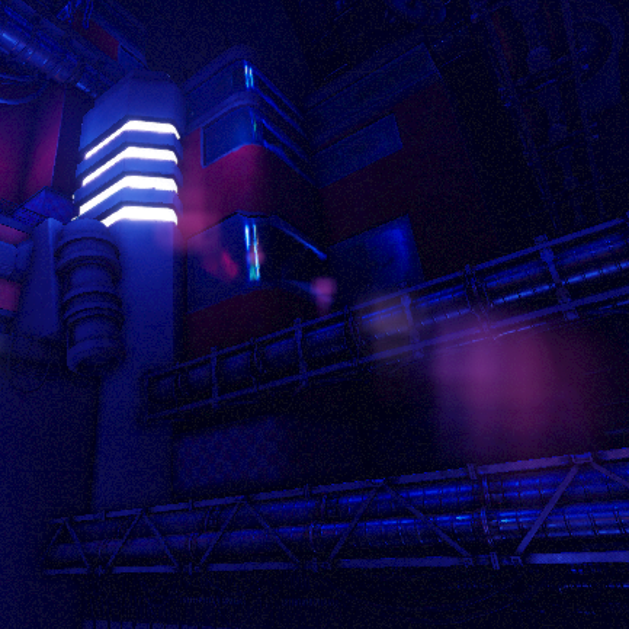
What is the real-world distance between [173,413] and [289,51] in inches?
1819

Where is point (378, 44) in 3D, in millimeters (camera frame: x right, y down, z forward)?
(7354, -31502, 51694)

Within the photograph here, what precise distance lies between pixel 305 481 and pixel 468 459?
8.56 metres

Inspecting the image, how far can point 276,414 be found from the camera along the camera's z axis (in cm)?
2213

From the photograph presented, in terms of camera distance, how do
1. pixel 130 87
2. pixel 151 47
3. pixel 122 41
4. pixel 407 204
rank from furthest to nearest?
pixel 151 47 > pixel 122 41 > pixel 130 87 > pixel 407 204

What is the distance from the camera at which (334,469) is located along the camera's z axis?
2418cm

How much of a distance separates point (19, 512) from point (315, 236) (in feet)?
73.7

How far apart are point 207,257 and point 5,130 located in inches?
902

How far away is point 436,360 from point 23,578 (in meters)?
22.2

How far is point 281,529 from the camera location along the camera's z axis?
1513 centimetres

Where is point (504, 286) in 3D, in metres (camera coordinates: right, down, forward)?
(6.55, -1.05, 16.59)

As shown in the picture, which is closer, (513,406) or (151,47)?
(513,406)

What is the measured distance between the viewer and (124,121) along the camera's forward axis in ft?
105

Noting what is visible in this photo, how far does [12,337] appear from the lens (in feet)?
69.9

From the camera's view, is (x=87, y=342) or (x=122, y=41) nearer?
(x=87, y=342)

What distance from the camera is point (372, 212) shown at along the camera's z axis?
31.8m

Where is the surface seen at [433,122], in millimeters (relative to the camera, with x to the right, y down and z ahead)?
(7987, -13077, 30873)

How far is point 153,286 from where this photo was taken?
2760 cm

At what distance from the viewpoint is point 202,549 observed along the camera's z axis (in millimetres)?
16419

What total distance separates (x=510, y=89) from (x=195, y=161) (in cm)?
2096

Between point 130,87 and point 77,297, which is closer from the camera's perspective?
point 77,297

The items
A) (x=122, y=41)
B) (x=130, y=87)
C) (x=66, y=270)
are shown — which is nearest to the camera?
(x=66, y=270)

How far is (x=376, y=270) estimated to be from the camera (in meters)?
30.9
